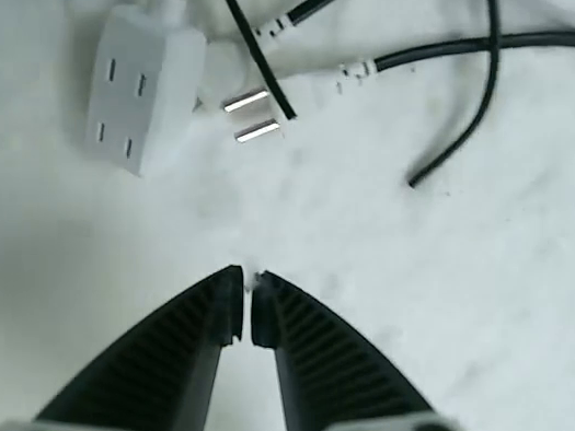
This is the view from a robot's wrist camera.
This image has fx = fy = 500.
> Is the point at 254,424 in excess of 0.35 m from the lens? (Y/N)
N
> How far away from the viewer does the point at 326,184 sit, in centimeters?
19.2 cm
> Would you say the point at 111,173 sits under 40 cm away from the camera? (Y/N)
Y
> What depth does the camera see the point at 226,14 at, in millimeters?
171 mm
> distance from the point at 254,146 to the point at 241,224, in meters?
0.032 m
